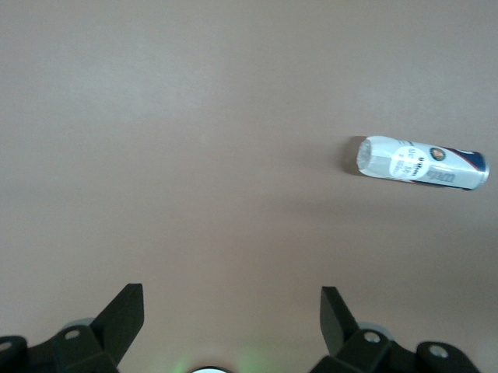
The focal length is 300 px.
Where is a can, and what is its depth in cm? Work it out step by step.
Location: (384, 157)
Edges: (419, 184), (426, 145)
Apparent size = √((426 − 419)² + (184 − 145)²) = 40 px
True size ≈ 7.1 cm
Depth = focal length × true size / apparent size = 300 × 7.1 / 40 = 53.2 cm
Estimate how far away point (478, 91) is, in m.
0.574
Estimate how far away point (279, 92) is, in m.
0.563
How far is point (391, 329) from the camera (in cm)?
69.2
